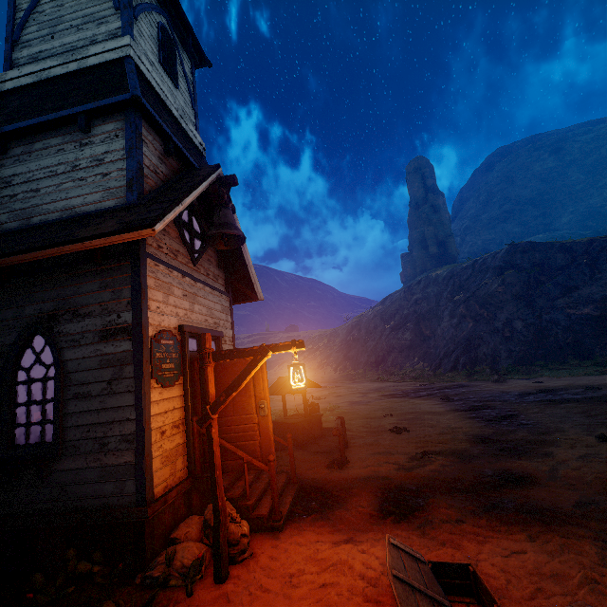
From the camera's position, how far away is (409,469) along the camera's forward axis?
7125mm

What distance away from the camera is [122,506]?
4.51m

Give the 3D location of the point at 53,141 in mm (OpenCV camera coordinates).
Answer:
(-4963, -3211, 6027)

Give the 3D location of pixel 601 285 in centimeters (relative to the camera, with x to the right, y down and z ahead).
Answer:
(2288, -135, 2328)

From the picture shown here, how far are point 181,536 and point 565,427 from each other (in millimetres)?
10113

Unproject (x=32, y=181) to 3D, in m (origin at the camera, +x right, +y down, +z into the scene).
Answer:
(-5.30, -2.39, 5.95)

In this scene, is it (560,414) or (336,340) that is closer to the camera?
(560,414)

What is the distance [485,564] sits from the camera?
12.3ft

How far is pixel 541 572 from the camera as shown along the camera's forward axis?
3.55 m

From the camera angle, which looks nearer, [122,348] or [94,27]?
[122,348]

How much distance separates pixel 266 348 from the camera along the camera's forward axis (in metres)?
4.43

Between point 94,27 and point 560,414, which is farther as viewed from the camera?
point 560,414

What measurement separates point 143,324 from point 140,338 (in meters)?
0.22

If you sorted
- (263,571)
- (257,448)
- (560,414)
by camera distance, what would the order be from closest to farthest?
(263,571) < (257,448) < (560,414)

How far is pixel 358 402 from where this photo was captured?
59.7 feet

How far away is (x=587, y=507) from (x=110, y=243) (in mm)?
8337

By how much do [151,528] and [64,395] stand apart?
99.4 inches

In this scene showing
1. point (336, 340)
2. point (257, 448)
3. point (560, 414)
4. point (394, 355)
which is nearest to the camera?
point (257, 448)

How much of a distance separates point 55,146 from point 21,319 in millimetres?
3441

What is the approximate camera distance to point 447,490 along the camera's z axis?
19.1ft

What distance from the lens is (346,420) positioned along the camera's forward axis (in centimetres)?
1324

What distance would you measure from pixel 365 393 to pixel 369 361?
62.3 feet

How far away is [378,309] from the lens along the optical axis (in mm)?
51906
